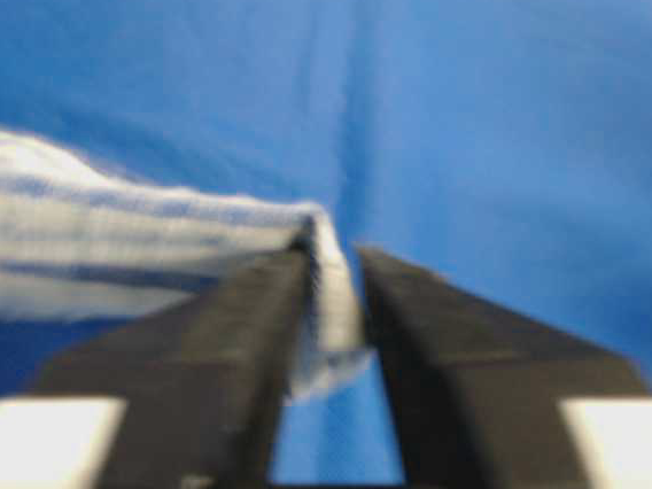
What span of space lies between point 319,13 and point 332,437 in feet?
0.584

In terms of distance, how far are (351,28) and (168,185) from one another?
0.114 metres

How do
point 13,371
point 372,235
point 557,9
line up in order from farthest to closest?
point 557,9 > point 372,235 > point 13,371

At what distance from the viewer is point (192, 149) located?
0.268 metres

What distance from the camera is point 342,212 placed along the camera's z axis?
28.0 centimetres

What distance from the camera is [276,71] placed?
29.4 centimetres

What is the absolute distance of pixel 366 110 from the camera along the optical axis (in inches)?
11.89

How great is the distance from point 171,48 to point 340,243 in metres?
0.100

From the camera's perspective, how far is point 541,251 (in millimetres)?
305

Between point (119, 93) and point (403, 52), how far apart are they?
0.126 m

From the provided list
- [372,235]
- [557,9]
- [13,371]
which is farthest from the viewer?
[557,9]

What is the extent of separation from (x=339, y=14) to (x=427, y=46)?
0.140 feet

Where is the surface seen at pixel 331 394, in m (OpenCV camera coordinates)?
(0.002, 0.051, 0.251)

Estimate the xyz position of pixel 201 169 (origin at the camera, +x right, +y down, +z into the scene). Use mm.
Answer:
(-46, -28, 267)

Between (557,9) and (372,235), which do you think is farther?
(557,9)

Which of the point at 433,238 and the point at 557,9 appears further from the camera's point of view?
the point at 557,9

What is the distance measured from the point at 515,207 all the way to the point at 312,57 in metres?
0.106

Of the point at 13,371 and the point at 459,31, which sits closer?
the point at 13,371

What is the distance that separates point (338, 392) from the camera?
0.252m

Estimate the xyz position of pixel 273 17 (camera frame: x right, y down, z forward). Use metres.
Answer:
(-0.022, -0.095, 0.304)

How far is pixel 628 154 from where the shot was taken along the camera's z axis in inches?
13.54

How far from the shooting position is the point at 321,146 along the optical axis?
11.34 inches

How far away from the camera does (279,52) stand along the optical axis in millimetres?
298
